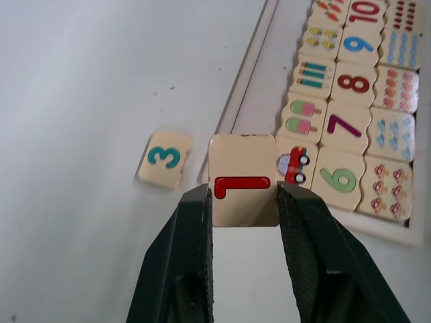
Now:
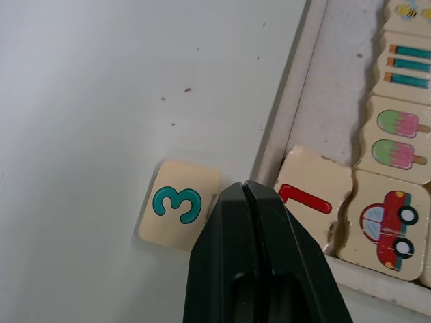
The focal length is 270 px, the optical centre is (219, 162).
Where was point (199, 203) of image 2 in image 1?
[178, 157]
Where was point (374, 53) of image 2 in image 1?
[293, 66]
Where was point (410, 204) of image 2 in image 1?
[306, 154]
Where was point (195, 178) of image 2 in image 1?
[175, 141]
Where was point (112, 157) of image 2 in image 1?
[120, 130]
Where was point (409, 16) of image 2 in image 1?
[314, 44]
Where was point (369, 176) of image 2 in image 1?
[283, 138]
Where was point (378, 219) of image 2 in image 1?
[287, 162]
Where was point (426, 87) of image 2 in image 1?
[320, 87]
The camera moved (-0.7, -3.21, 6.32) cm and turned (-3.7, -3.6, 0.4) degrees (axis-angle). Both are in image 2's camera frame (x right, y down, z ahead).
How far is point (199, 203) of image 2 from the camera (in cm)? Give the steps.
In image 1: (178, 157)
Lens distortion: small
Without the rotation = (178, 157) rotated by (3.7, 3.6, -0.4) degrees = (195, 140)
Disparity in y = 140 - 203 = -63 px
Pixels from centre = 140 - 162 = -22 px
Depth = (focal length · move down - pixels from centre · move ahead) / disparity = (270 · (-3.21) - (-22) · 6.32) / (-63) = (-866.7 - (-139.04)) / (-63) = -727.66 / (-63) = 11.6 cm
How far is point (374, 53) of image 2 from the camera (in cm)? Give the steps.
In image 1: (293, 66)
Lens distortion: small
Without the rotation = (293, 66) rotated by (3.7, 3.6, -0.4) degrees = (313, 43)
Disparity in x = 313 - 374 = -61 px
Pixels from centre = 313 - 219 = 94 px
Depth = (focal length · move right - pixels from centre · move ahead) / disparity = (270 · (-0.7) - 94 · 6.32) / (-61) = (-189 - 594.08) / (-61) = -783.08 / (-61) = 12.8 cm
